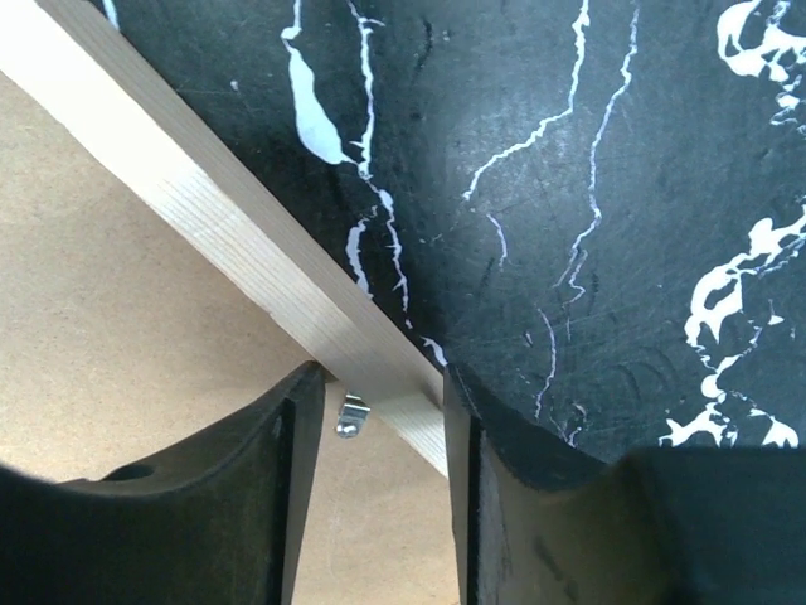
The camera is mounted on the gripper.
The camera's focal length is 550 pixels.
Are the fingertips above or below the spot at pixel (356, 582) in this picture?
Above

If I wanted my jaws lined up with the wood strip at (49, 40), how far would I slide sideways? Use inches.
Left 2.3 inches

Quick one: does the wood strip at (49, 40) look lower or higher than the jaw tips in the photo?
Higher

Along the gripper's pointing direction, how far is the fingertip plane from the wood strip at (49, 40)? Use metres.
~0.019 metres

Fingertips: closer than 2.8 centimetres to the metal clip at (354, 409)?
Yes

